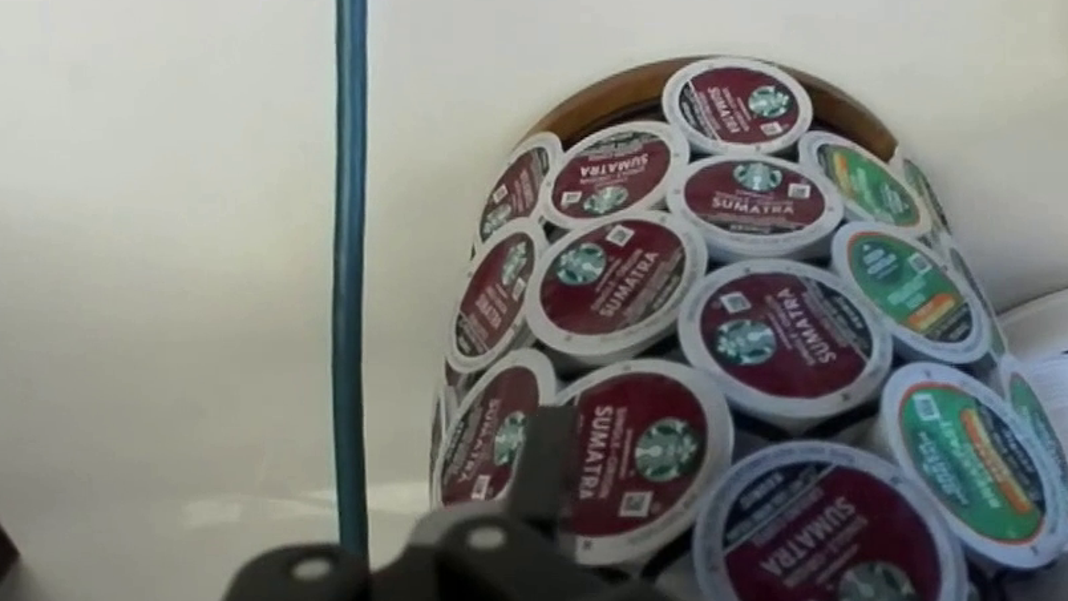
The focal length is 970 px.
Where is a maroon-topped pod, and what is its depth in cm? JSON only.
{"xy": [837, 551], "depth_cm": 18.5}
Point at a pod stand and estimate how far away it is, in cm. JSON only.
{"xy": [607, 95], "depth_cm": 36.2}
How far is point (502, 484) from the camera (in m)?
0.23
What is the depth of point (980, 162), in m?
0.40
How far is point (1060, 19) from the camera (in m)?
0.37
